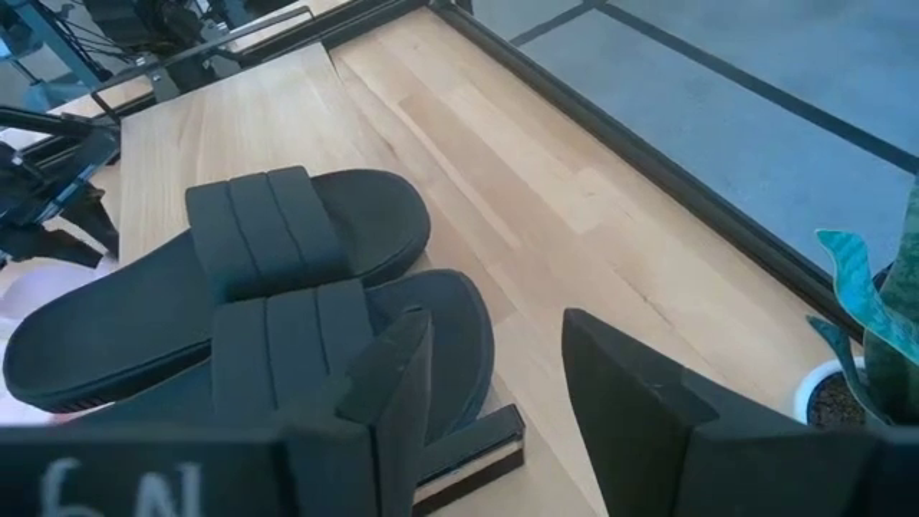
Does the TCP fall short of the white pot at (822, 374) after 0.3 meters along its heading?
no
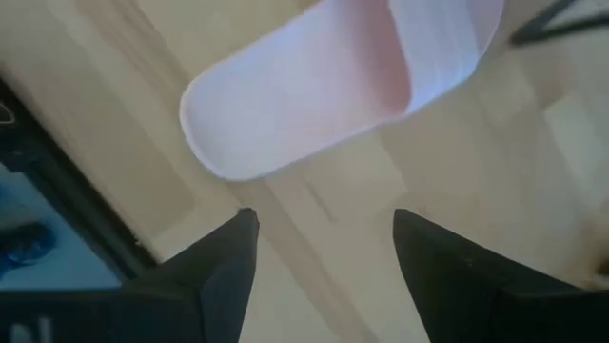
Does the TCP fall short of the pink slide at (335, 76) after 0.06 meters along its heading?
yes
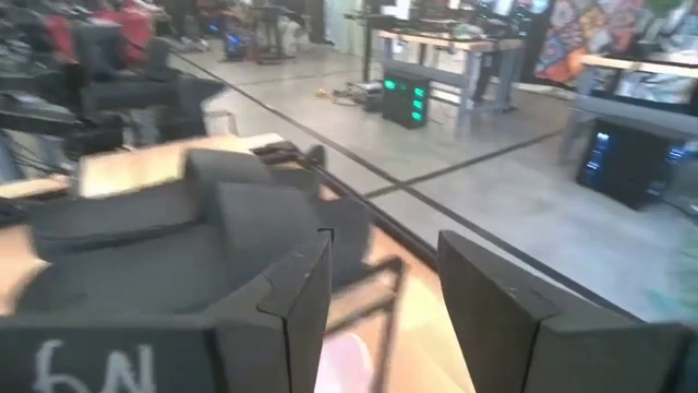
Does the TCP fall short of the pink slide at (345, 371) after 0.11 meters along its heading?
yes
